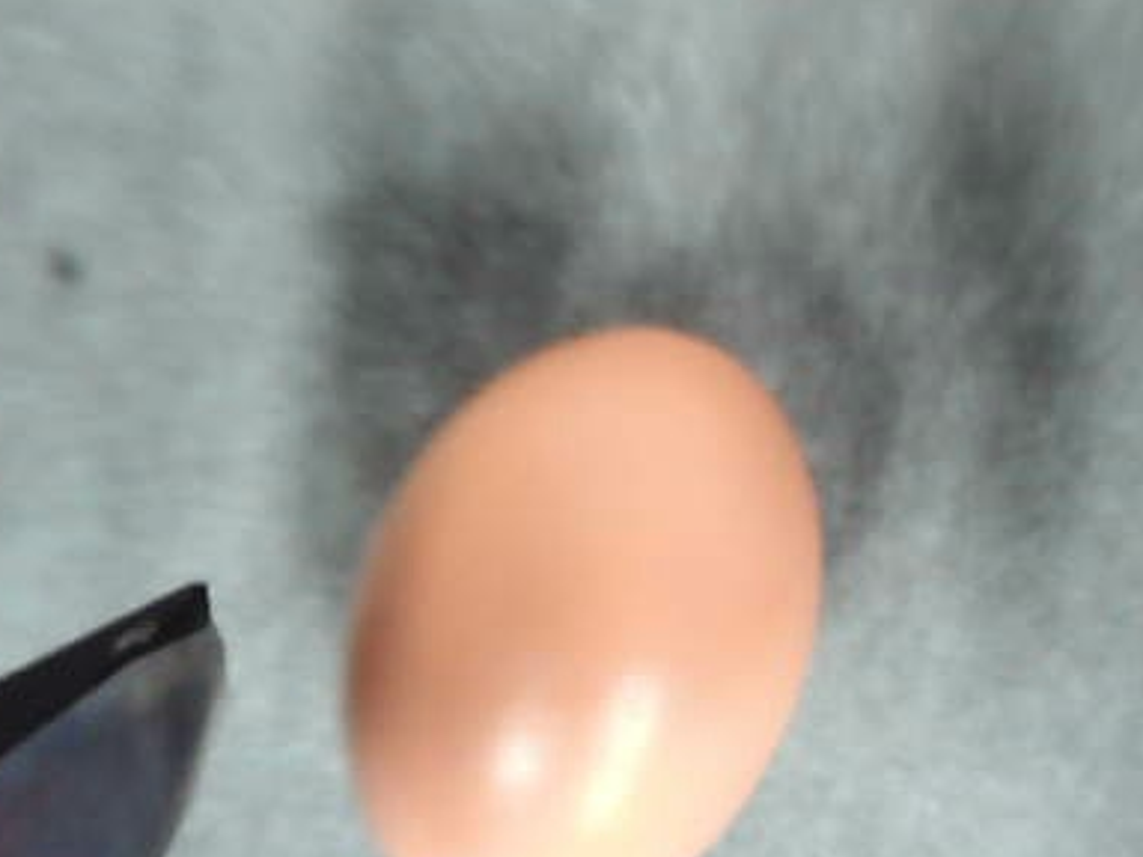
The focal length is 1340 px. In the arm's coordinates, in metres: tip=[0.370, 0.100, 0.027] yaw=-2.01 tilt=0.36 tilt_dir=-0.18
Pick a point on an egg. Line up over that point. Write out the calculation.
Egg: at (587, 623)
Going straight down, the gripper lands at: (692, 620)
Gap right in the image ≈ -0.008 m
Gap up in the image ≈ 0.003 m
Image right, in the arm's axes = (cos(yaw), sin(yaw)) = (cos(-2.01), sin(-2.01)) = (-0.425, -0.905)
Image up, in the arm's axes = (-sin(yaw), cos(yaw)) = (0.905, -0.425)
Move = gap right × image right + gap up × image up = -0.008 × (-0.425, -0.905) + 0.003 × (0.905, -0.425) = (0.006, 0.006) m
Target = tip + move = (0.370, 0.100) + (0.006, 0.006) = (0.376, 0.106) m
Distance to move = √(0.006² + 0.006²) = 0.008 m
Lined up before the move (within 0.02 m)? 0.008 < 0.02, so yes
